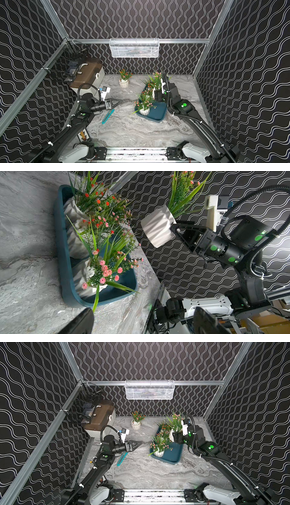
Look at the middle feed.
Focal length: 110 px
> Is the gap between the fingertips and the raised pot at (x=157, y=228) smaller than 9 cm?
nope
